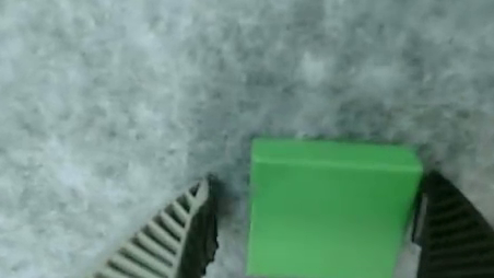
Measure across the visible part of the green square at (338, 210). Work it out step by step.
True span ≈ 3.4 cm
Endpoints: (252, 206), (409, 215)
Apparent span = sqrt((409 - 252)^2 + (215 - 206)^2) = 157 px
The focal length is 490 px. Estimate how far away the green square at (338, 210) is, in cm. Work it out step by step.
Distance = focal length * true span / apparent span = 490 * 3.4 / 157 = 10.6 cm
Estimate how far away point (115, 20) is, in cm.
9.3
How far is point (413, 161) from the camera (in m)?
0.104
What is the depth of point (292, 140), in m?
0.107
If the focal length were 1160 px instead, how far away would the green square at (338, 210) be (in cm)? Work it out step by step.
Distance = focal length * true span / apparent span = 1160 * 3.4 / 157 = 25.1 cm
